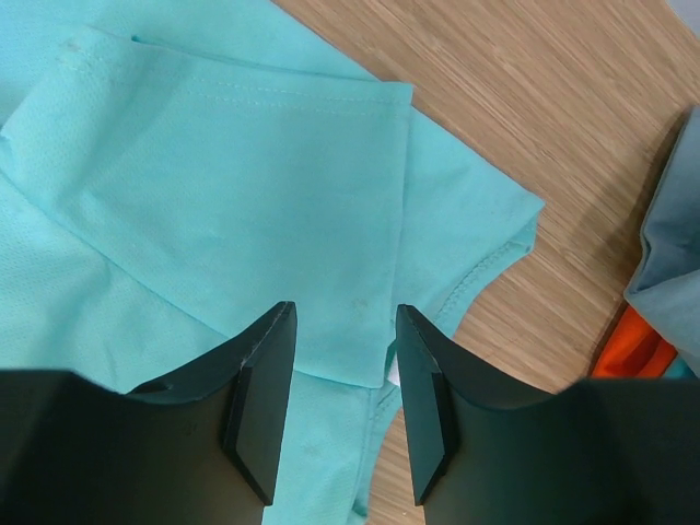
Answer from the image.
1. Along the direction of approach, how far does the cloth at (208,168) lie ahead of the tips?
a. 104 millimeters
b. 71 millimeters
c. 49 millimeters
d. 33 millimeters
b
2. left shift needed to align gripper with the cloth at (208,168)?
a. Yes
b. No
a
